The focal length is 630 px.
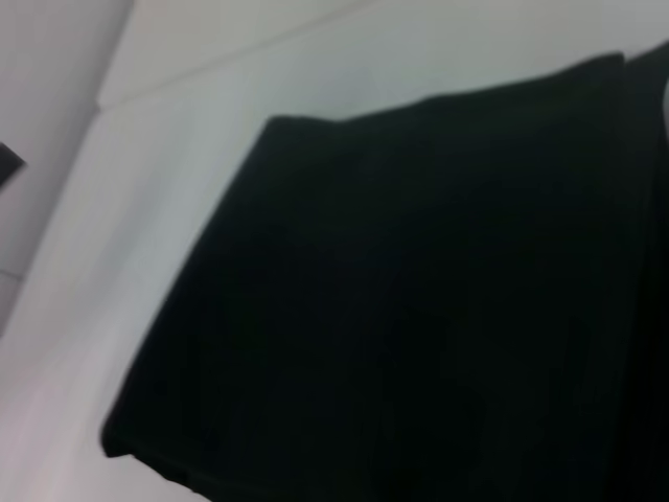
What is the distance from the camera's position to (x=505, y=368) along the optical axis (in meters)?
0.254

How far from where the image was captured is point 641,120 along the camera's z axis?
254mm

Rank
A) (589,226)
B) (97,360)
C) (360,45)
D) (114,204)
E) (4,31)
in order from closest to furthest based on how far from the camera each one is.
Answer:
(589,226) < (360,45) < (97,360) < (114,204) < (4,31)

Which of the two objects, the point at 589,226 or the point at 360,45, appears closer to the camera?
the point at 589,226

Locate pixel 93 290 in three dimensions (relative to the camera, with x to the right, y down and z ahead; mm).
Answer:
(-217, 32, 561)

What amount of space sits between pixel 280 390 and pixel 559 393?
150 millimetres

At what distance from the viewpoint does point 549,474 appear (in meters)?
0.228

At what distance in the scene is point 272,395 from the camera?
0.335 meters

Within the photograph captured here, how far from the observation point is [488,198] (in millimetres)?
290

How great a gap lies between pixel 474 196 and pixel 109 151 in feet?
1.588

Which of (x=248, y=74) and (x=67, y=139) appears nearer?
(x=248, y=74)

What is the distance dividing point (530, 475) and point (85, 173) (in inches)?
23.42

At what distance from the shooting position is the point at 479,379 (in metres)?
0.260

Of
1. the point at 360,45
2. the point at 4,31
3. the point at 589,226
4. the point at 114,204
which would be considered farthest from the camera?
the point at 4,31

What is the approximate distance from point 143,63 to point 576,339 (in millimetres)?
591

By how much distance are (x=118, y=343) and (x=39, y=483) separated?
125mm

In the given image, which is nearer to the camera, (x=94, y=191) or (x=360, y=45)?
(x=360, y=45)

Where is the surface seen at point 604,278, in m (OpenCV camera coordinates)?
(0.099, 0.010, 0.240)

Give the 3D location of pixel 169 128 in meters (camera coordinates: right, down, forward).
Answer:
(-0.156, -0.114, 0.580)

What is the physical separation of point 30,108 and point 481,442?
2.311ft

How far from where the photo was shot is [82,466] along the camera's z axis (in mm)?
459

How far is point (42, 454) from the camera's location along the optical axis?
19.98 inches

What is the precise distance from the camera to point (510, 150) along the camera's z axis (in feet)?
0.955
